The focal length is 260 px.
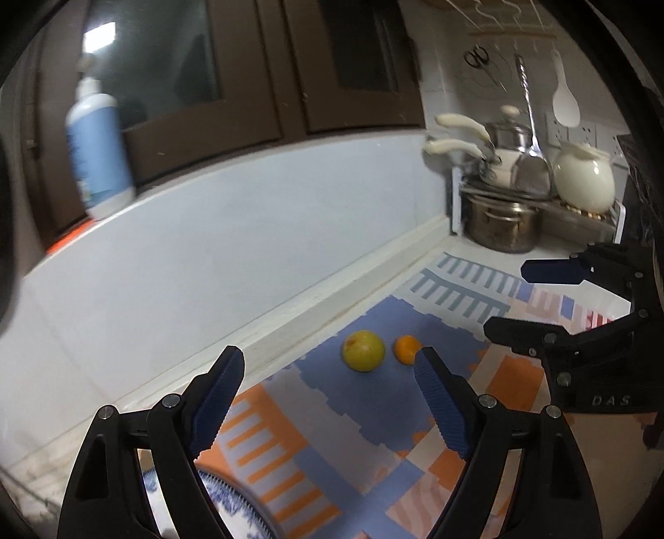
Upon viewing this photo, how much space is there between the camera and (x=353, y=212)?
365mm

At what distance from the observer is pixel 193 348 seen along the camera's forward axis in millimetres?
267

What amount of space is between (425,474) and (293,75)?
51.7 centimetres

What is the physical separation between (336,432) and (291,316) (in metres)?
0.163

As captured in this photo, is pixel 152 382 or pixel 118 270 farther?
pixel 152 382

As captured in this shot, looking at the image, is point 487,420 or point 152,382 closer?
point 487,420

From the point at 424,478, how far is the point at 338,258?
305 mm

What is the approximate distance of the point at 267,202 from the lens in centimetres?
27.4

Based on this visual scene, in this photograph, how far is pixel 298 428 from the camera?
0.237 meters

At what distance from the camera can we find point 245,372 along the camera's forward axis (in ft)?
1.004

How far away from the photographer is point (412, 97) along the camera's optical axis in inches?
17.94

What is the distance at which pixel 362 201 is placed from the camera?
0.370m

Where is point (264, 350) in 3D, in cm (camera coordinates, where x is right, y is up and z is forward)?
(-8.4, -9.0, 31.8)

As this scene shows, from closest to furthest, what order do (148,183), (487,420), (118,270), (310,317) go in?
(487,420), (118,270), (148,183), (310,317)

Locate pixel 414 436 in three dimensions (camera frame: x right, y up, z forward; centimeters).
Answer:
(8.3, -15.2, 20.6)

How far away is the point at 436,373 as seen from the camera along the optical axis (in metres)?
0.087

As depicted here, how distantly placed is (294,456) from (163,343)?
18.8cm
